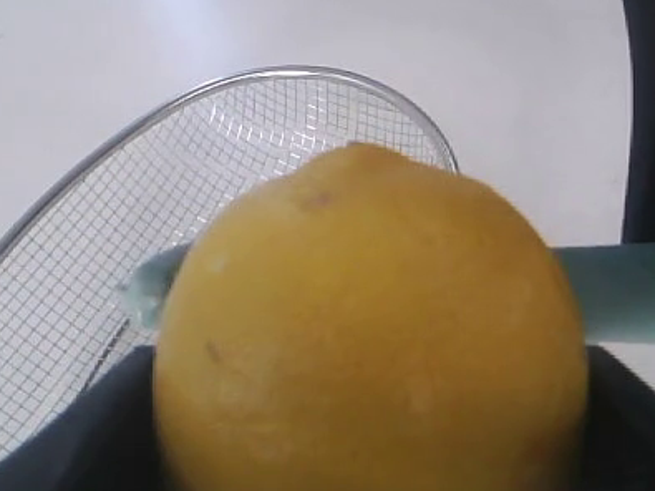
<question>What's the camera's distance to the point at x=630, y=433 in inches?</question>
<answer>3.6in</answer>
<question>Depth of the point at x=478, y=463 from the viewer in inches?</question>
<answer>3.4in</answer>
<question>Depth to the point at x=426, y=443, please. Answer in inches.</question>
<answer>3.4in</answer>
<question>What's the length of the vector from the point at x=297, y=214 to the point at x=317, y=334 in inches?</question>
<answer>0.6in</answer>
